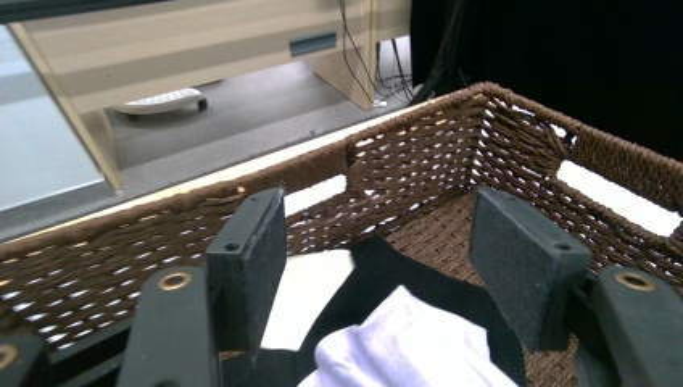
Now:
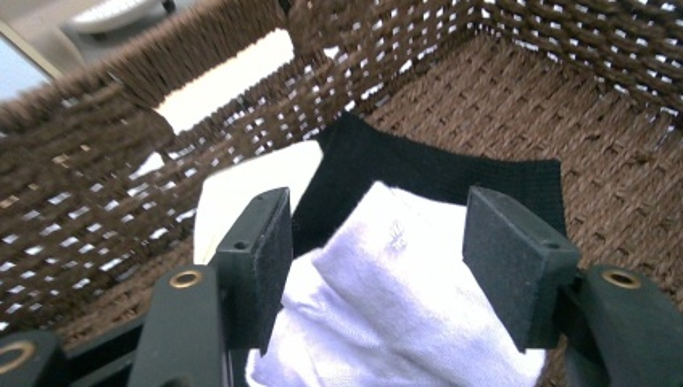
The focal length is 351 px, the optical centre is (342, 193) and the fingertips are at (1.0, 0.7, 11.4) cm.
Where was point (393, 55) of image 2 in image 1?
[408, 199]
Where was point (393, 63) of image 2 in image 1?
[407, 204]
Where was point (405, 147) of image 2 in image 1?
[413, 265]
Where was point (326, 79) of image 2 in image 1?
[362, 209]
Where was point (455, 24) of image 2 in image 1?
[451, 184]
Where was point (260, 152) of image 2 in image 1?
[304, 251]
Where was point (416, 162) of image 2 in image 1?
[421, 276]
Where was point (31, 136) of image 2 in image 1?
[181, 216]
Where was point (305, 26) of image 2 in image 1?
[357, 175]
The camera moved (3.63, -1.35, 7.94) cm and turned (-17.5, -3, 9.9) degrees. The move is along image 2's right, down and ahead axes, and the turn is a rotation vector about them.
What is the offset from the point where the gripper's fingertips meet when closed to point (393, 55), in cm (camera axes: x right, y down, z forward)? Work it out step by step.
Same point in image 1: (408, 199)
Lens distortion: small
Corrected for the turn = (408, 199) rotated by (17.5, 3, -9.9) degrees = (421, 75)
Parallax in x = 421 - 393 = 28 px
Pixels from centre = 421 - 342 = 79 px
Depth = (focal length × move right - pixels from centre × move ahead) / parallax = (351 × 3.63 - 79 × 7.94) / 28 = (1274.13 - 627.26) / 28 = 646.87 / 28 = 23.1 cm
Right of the camera = (x - centre x) × depth / focal length = (393 - 342) × 23.1 / 351 = 3.4 cm
Down from the camera = (y - centre y) × depth / focal length = (55 - 193) × 23.1 / 351 = -9.1 cm
Offset = (right, down, depth) - fingertips = (3.4, -9.1, 23.1) - (1.0, 0.7, 11.4) = (2.4, -9.8, 11.7) cm
Is that point where the fingertips would close? no
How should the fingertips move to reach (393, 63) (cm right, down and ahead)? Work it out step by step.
Same point in image 1: (407, 204)
Lens distortion: small
Corrected for the turn = (407, 204) rotated by (17.5, 3, -9.9) degrees = (421, 80)
Parallax in x = 421 - 393 = 28 px
Pixels from centre = 421 - 342 = 79 px
Depth = (focal length × move right - pixels from centre × move ahead) / parallax = (351 × 3.63 - 79 × 7.94) / 28 = (1274.13 - 627.26) / 28 = 646.87 / 28 = 23.1 cm
Right of the camera = (x - centre x) × depth / focal length = (393 - 342) × 23.1 / 351 = 3.4 cm
Down from the camera = (y - centre y) × depth / focal length = (63 - 193) × 23.1 / 351 = -8.6 cm
Offset = (right, down, depth) - fingertips = (3.4, -8.6, 23.1) - (1.0, 0.7, 11.4) = (2.4, -9.3, 11.7) cm
Is that point where the fingertips would close? no
